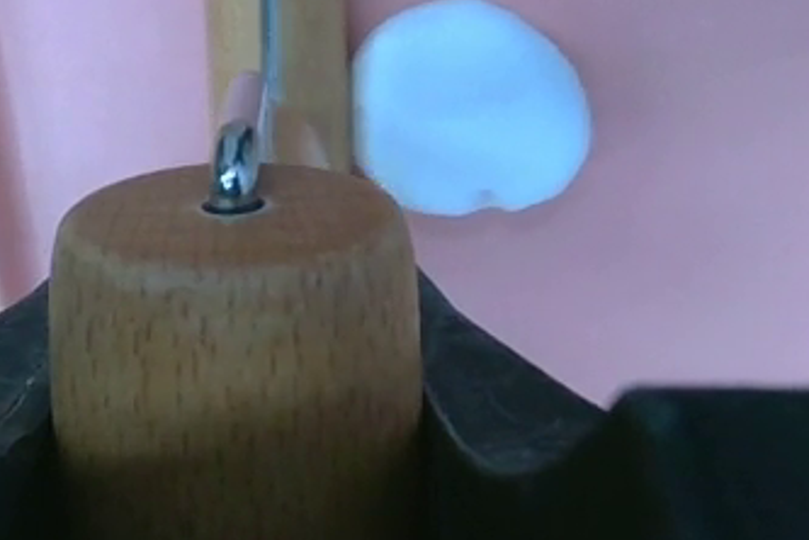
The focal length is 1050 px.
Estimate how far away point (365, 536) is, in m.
0.08
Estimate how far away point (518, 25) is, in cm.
23.7
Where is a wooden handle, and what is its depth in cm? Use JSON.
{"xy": [232, 319], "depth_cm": 7.9}
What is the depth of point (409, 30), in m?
0.23
